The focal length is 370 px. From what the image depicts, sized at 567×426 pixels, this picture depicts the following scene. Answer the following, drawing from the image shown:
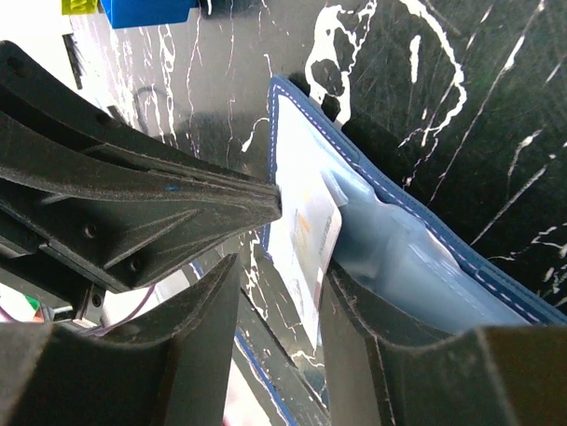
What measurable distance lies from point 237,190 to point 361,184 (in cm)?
5.9

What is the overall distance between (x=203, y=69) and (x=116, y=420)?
19.0 cm

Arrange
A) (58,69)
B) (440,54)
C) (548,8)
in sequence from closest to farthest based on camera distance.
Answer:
(548,8)
(440,54)
(58,69)

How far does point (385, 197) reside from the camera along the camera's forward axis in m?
0.114

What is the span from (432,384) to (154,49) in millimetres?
281

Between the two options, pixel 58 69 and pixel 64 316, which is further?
pixel 58 69

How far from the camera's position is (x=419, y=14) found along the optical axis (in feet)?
0.295

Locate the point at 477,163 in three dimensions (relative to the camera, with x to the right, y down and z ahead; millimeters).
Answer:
(48, -12, 91)

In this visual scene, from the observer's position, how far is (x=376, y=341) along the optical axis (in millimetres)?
63

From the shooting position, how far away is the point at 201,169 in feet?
0.506

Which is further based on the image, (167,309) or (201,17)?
(201,17)

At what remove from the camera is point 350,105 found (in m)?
0.120

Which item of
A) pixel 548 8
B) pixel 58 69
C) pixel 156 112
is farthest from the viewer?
pixel 58 69

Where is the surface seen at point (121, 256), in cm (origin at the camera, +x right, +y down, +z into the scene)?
(-7.0, 1.9, 15.6)

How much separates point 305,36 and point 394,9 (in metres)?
0.039

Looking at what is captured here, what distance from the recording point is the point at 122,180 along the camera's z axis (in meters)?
0.134

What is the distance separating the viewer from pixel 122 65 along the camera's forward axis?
357mm

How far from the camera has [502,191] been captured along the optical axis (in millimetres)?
87

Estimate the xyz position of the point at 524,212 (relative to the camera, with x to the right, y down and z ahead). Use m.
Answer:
(0.056, 0.000, 0.085)

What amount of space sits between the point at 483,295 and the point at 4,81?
0.161m

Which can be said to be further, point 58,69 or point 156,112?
point 58,69

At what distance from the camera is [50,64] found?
1.950 ft
